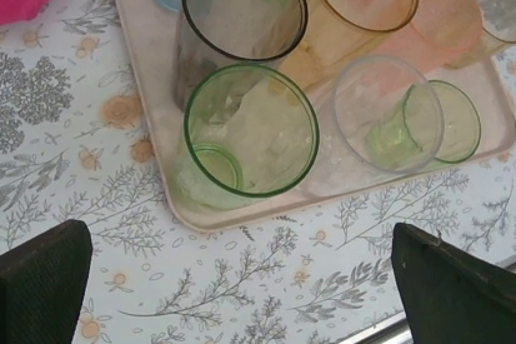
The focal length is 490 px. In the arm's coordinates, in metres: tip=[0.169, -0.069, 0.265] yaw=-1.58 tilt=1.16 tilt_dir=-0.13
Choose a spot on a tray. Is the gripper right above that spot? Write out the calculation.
Tray: pixel (149, 25)
Where the gripper would land: (160, 278)
Offset right in the picture ≈ -0.019 m
Offset up in the picture ≈ 0.223 m
Picture right, in the arm's axes = (cos(yaw), sin(yaw)) = (cos(-1.58), sin(-1.58)) = (-0.009, -1.000)
Picture up, in the arm's axes = (-sin(yaw), cos(yaw)) = (1.000, -0.009)
Move = offset right * picture right + offset up * picture up = -0.019 * (-0.009, -1.000) + 0.223 * (1.000, -0.009) = (0.223, 0.017) m
Target = tip + move = (0.169, -0.069) + (0.223, 0.017) = (0.392, -0.052) m
Length of the move = sqrt(0.223^2 + 0.017^2) = 0.224 m
Lined up (within 0.02 m)? 0.224 >= 0.02, so no
